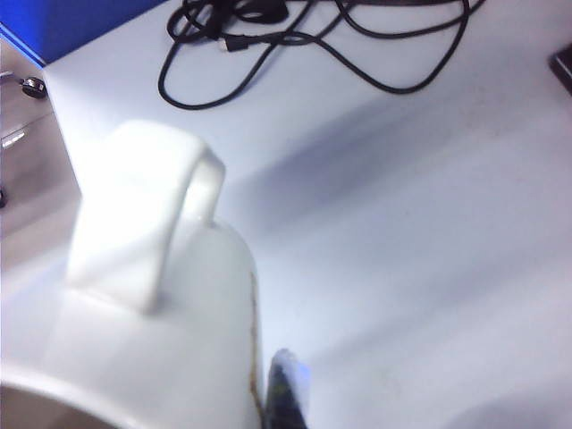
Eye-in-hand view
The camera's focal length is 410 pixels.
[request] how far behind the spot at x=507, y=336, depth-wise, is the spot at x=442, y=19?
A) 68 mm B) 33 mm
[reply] A) 68 mm
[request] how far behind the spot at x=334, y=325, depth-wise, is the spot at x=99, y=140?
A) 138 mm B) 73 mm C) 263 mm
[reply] B) 73 mm
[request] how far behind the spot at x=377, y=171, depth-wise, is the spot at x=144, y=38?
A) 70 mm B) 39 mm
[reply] A) 70 mm
